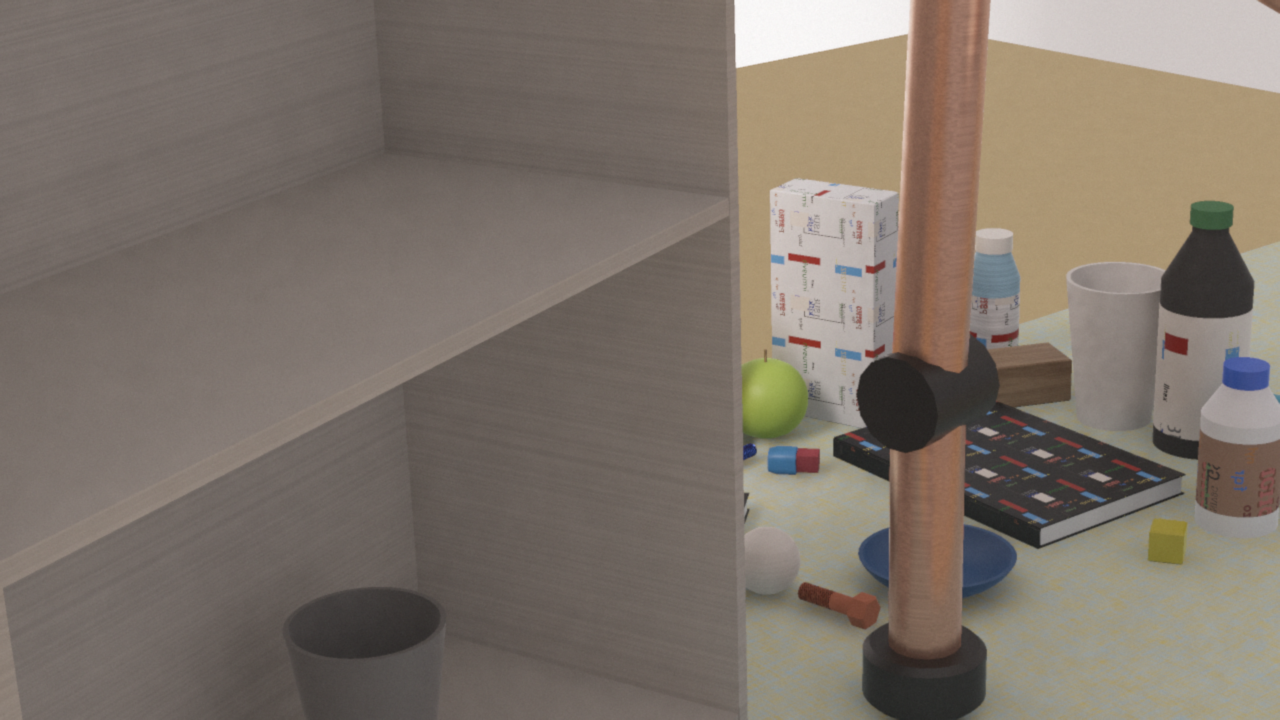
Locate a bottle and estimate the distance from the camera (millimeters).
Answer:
(1239, 454), 1387 millimeters

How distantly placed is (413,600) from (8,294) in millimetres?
286

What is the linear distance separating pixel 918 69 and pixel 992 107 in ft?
18.354

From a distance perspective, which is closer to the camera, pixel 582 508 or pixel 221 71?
pixel 221 71

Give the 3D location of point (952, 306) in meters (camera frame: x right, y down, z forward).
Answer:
(0.166, -0.028, 1.117)

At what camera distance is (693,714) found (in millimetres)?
1190

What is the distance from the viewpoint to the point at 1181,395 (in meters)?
1.524

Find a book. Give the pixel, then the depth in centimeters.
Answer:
[1036, 476], 147.7 centimeters

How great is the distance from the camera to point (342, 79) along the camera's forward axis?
1156 mm

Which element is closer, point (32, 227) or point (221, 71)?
point (32, 227)

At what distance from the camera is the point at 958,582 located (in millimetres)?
1183

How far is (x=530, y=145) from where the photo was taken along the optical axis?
44.96 inches

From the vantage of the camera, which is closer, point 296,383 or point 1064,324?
point 296,383

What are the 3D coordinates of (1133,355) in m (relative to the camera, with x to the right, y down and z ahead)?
(0.367, -0.003, 1.564)

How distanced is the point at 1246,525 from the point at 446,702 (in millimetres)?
557

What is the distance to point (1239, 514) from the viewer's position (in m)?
1.401

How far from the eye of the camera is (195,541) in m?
1.110

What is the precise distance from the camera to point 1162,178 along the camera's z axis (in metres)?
5.707

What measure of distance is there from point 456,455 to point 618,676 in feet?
0.526
